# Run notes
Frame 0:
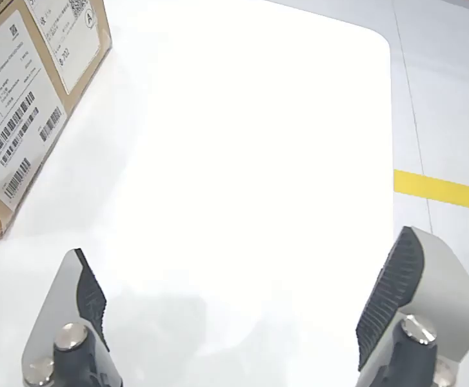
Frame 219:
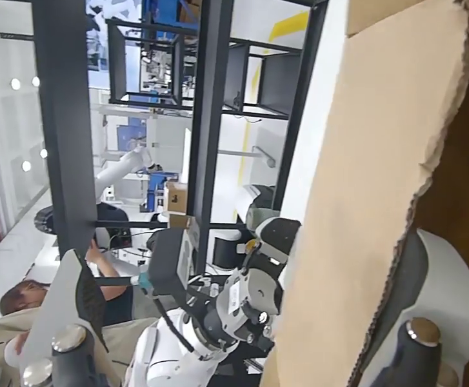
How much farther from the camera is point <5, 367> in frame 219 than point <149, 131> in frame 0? 53.9 cm.
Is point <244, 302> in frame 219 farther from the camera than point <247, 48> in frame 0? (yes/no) No.
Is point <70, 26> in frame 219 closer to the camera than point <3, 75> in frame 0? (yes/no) No.
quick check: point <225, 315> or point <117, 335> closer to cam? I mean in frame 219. Point <225, 315>.
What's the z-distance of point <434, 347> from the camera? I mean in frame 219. 6.5 cm.
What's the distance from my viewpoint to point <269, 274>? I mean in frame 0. 24.3 cm.
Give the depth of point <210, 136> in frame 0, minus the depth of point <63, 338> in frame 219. 22.8 cm.
